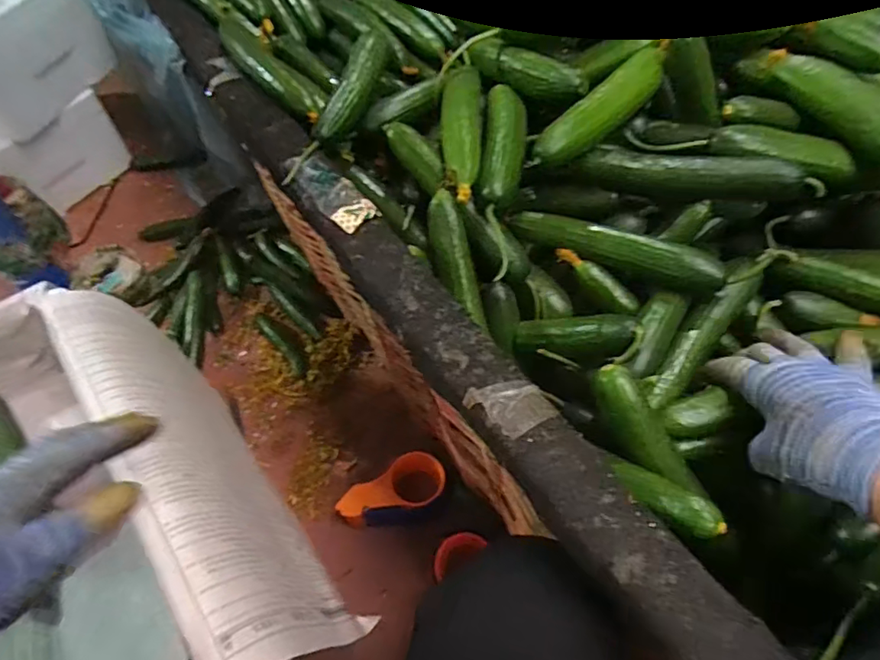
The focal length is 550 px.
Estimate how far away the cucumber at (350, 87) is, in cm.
53.7
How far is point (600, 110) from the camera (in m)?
0.46
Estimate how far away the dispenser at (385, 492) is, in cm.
79.3
